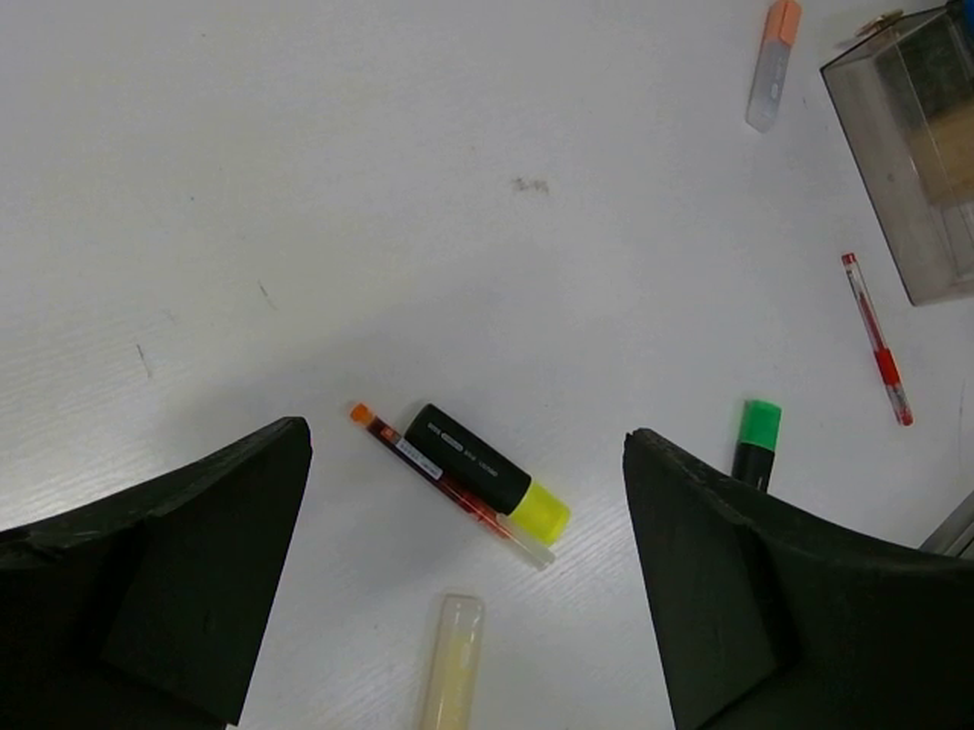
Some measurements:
The green cap @ (763, 417) has a depth from the camera of 0.414 m.
The width of the green cap @ (763, 417) is 0.025 m.
The yellow cap @ (542, 513) is at a depth of 0.337 m.
distance from the thin red pen @ (884, 356) to the yellow cap @ (542, 513) is roughly 0.344 m
Seen from the camera, the thin red pen @ (884, 356) lies at a depth of 0.487 m.
